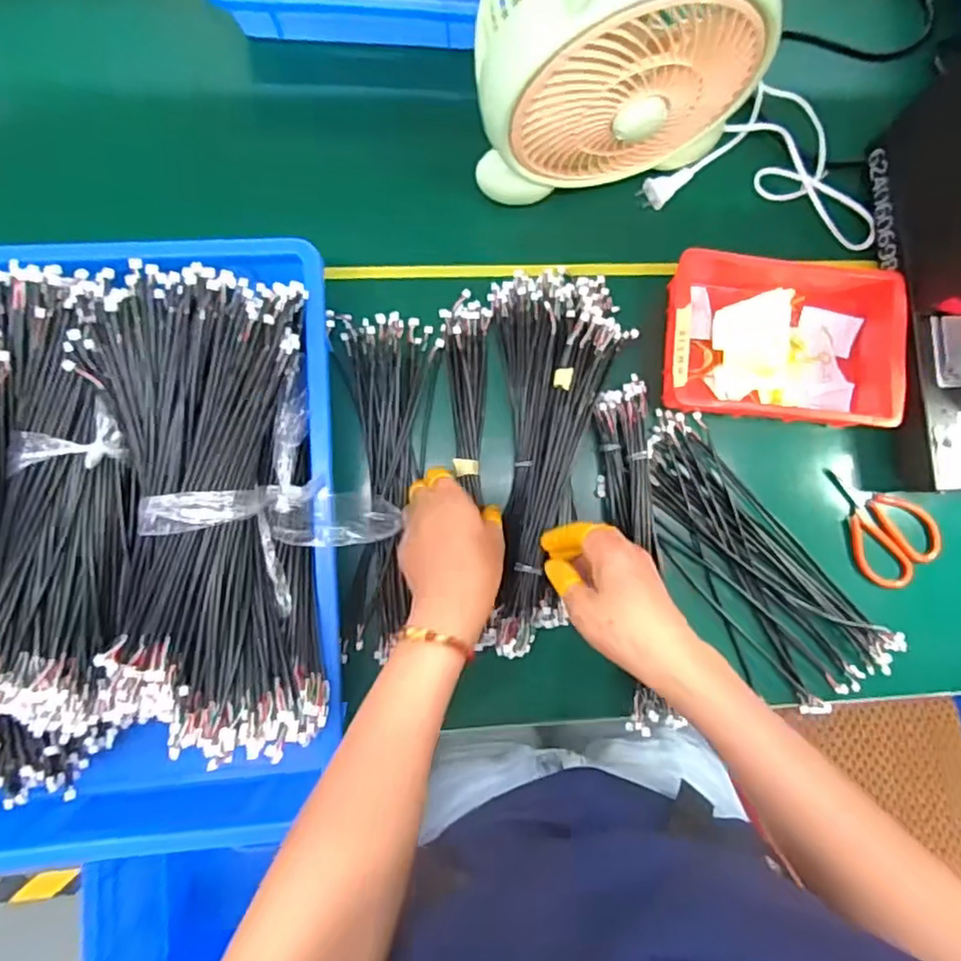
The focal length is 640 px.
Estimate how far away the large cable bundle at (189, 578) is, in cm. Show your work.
Edges: (189, 264), (218, 764)
True size ≈ 34.6 cm
Apparent size = √((218 - 189)² + (764 - 264)²) = 501 px
Depth = focal length · true size / apparent size = 640 · 34.6 / 501 = 44.2 cm
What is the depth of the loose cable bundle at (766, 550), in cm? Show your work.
Edges: (652, 424), (887, 675)
True size ≈ 30.0 cm
Apparent size = √((887 - 652)² + (675 - 424)²) = 344 px
Depth = focal length · true size / apparent size = 640 · 30.0 / 344 = 55.8 cm
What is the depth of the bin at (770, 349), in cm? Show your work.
Edges: (665, 328), (907, 351)
True size ≈ 21.1 cm
Apparent size = √((907 - 665)² + (351 - 328)²) = 243 px
Depth = focal length · true size / apparent size = 640 · 21.1 / 243 = 55.6 cm
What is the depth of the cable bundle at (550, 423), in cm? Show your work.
Edges: (523, 274), (518, 657)
True size ≈ 31.8 cm
Apparent size = √((523 - 518)² + (657 - 274)²) = 383 px
Depth = focal length · true size / apparent size = 640 · 31.8 / 383 = 53.1 cm
